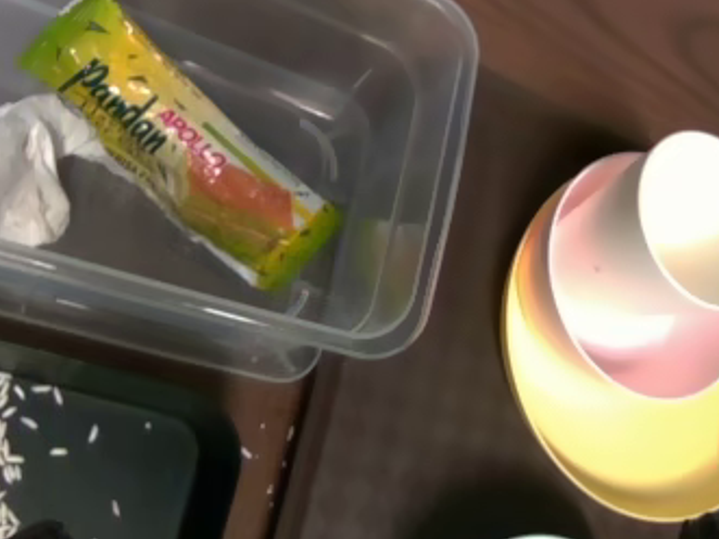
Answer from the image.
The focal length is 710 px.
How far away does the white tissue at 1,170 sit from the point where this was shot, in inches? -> ~10.1 inches
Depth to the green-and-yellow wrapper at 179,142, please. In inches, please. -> ~11.3 inches
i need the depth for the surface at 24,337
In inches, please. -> ~10.9 inches
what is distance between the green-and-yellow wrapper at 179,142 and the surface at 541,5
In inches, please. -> ~9.2 inches
